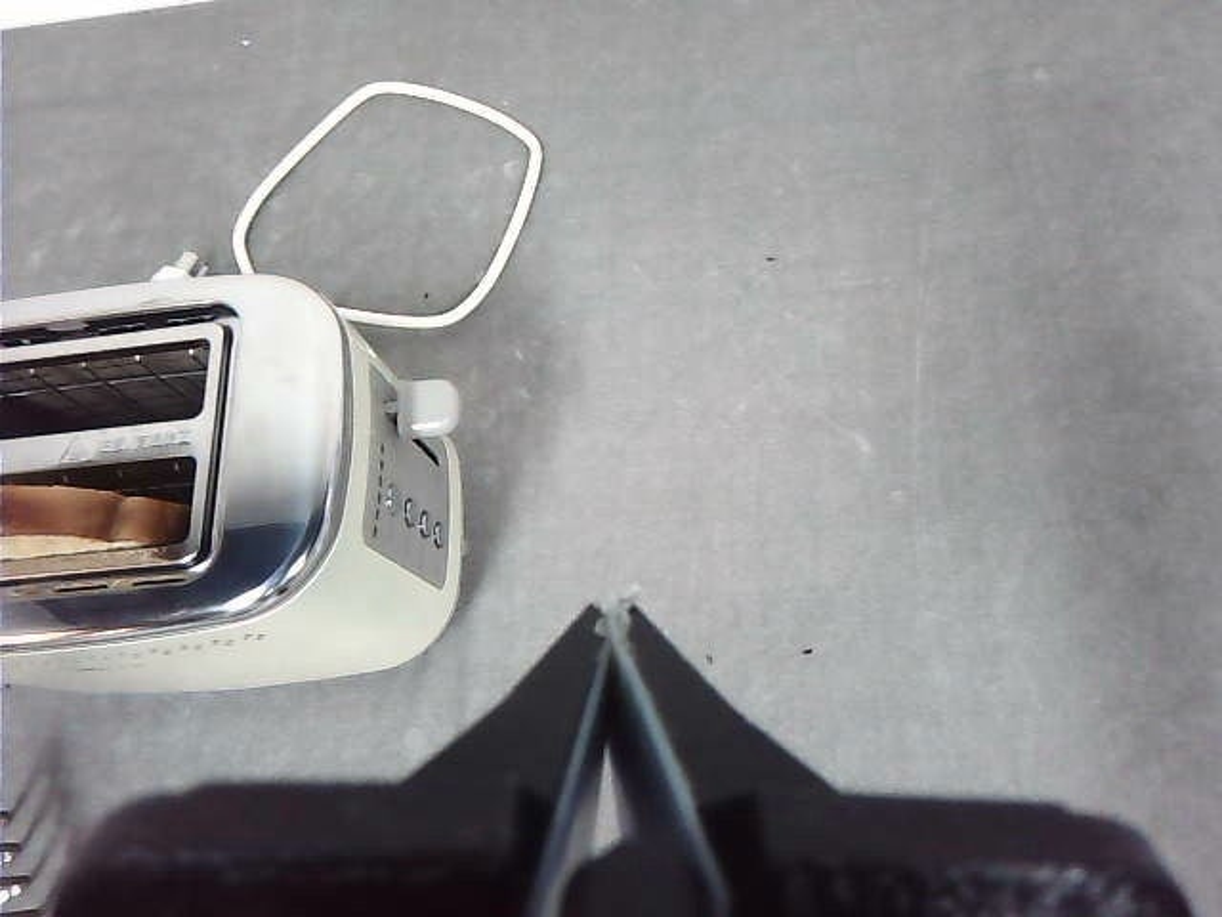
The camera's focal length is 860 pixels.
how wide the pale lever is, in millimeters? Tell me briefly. Probably around 32 millimetres.
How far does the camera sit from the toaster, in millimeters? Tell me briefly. Maybe 326 millimetres.
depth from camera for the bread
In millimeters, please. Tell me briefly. About 308 millimetres.
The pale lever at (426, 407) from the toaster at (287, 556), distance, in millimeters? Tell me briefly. About 94 millimetres.
